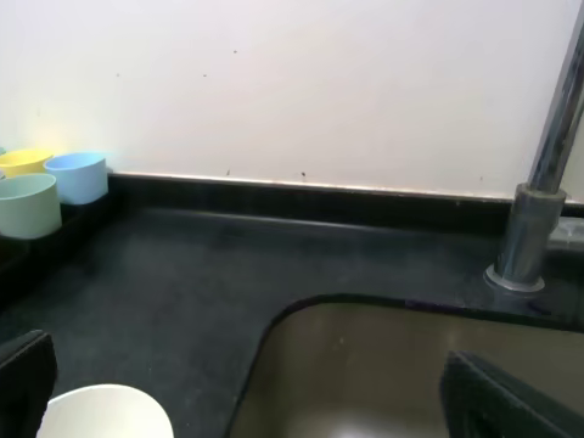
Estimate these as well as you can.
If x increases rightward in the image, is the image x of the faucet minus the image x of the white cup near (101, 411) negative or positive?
Positive
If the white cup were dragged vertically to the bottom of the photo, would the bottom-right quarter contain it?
No
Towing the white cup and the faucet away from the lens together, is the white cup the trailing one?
Yes
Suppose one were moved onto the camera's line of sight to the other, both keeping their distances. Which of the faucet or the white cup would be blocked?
The faucet
